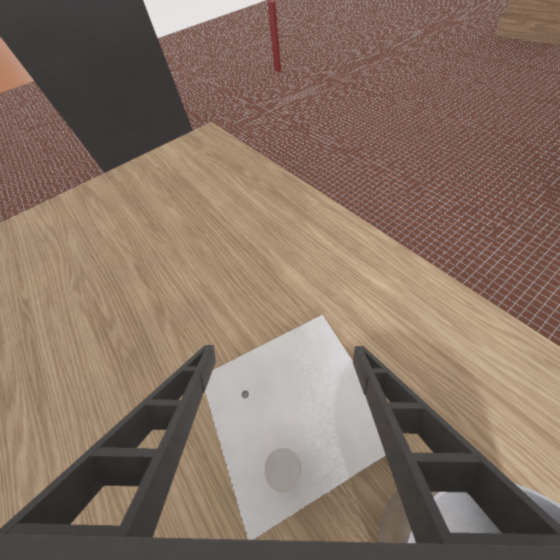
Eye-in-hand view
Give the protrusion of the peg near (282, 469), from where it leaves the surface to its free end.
Around 0.020 m

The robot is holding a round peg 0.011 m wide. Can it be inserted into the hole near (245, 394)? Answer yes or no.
No

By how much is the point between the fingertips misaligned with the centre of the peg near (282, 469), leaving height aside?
Around 0.055 m

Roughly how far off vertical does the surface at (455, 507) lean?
Around 90°

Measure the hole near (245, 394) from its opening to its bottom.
Around 0.009 m

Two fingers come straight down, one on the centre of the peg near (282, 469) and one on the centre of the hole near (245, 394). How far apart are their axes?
Around 0.070 m

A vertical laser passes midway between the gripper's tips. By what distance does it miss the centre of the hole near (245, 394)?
Around 0.053 m

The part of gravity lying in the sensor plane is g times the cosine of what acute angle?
Around 57°

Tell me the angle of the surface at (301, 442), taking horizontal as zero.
Around 0°

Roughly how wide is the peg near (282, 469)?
Around 0.028 m

